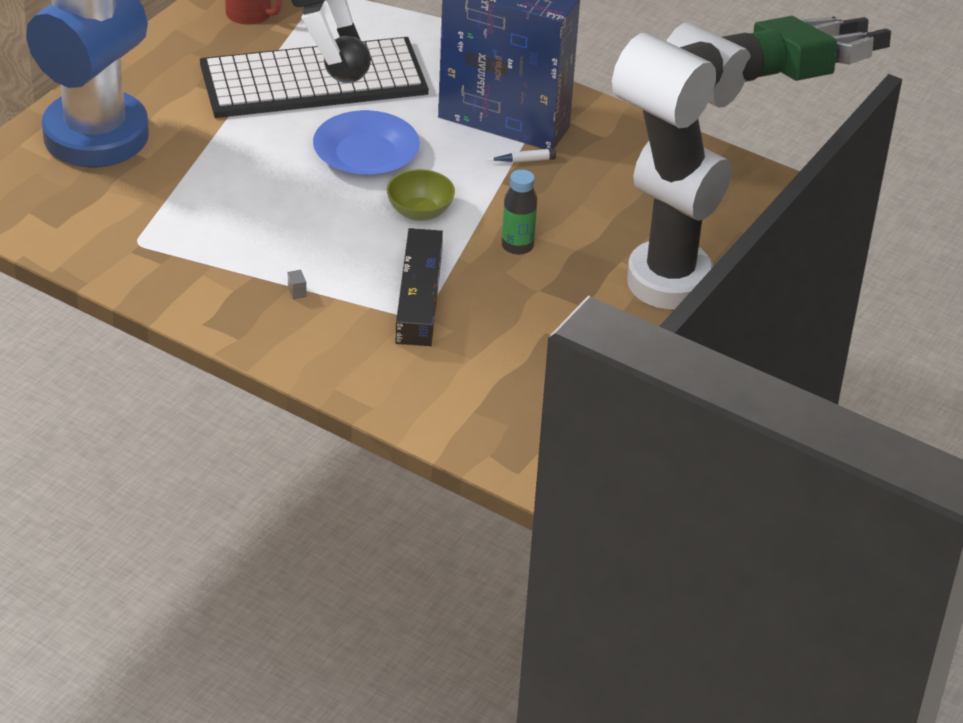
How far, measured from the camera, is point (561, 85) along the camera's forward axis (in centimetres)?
310.1

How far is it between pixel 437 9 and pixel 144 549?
158.1 centimetres

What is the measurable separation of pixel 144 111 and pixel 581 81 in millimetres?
1574

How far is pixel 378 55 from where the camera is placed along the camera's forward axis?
3282 mm

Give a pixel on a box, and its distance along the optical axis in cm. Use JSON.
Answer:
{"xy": [419, 287], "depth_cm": 287.7}

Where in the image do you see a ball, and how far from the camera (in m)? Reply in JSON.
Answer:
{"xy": [353, 59], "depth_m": 2.766}

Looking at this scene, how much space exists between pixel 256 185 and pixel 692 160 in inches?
24.70

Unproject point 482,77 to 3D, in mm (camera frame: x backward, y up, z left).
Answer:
(-3128, 382, -2)

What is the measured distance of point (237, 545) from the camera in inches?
141.31

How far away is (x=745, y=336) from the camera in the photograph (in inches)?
111.81

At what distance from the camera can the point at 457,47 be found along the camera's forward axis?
3.114 metres

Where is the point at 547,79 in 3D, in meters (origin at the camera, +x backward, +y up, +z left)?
(-3.084, 0.375, -0.088)

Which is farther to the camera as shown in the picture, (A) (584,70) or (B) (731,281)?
(A) (584,70)

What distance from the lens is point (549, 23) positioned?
119.17 inches

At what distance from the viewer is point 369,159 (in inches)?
122.88

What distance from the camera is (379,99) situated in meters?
3.226

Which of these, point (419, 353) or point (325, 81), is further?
point (325, 81)

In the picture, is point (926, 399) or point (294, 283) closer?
point (294, 283)

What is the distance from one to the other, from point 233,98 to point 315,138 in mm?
148
